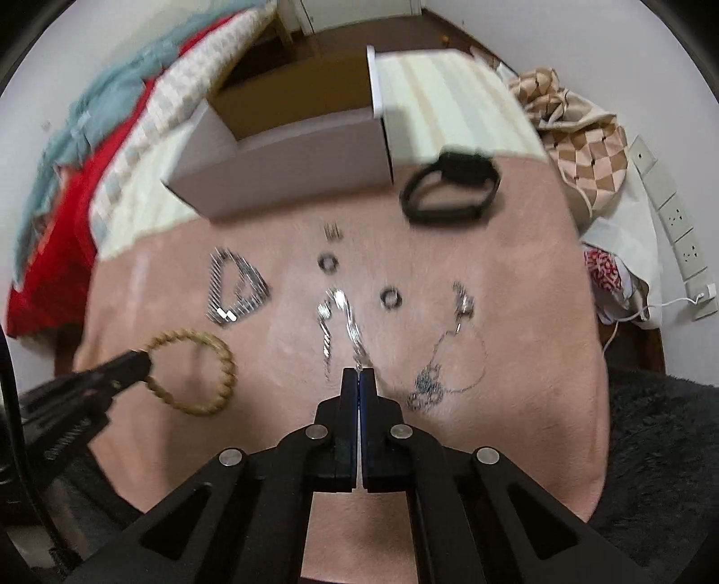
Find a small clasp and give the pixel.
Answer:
(333,232)

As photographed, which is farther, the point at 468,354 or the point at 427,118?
the point at 427,118

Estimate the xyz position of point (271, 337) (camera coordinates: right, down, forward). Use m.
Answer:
(-0.060, 0.022, 0.185)

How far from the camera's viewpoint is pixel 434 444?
0.227 feet

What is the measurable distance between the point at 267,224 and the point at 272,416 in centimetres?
14.9

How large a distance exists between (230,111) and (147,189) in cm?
19.1

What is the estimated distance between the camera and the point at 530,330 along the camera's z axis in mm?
149

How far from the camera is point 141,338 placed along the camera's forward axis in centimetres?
21.4

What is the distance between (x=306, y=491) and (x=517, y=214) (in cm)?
20.7

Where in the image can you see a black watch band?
(450,189)

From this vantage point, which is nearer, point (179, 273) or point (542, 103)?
point (179, 273)

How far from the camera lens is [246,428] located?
0.170m

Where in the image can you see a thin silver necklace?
(450, 364)

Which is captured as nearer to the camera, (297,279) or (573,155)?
(297,279)

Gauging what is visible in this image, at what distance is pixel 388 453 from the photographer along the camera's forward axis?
0.071 meters

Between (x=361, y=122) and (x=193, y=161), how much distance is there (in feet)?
0.541

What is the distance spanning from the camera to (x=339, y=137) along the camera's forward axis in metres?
0.152

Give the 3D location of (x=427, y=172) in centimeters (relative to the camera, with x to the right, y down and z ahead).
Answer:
(5.0, -9.4, 17.7)

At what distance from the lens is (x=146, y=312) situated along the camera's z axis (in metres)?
0.221

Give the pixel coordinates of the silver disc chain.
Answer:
(352,329)

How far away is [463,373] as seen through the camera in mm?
152
